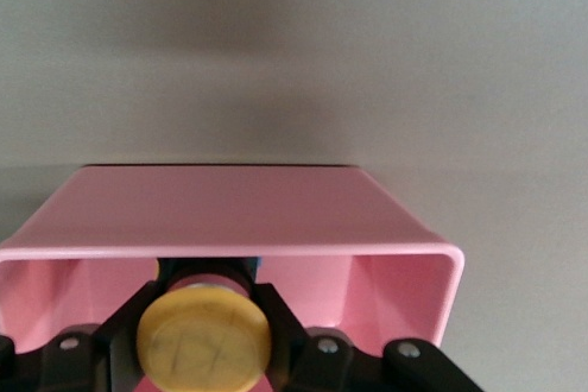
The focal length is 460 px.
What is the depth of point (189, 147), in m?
0.196
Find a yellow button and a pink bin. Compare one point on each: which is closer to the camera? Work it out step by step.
Yellow button: pixel (204, 337), depth ≈ 12.1 cm
Pink bin: pixel (356, 267), depth ≈ 21.9 cm
Depths: 12.1 < 21.9
Closer to the camera: yellow button
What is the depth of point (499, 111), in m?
0.202
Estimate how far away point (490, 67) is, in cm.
19.4
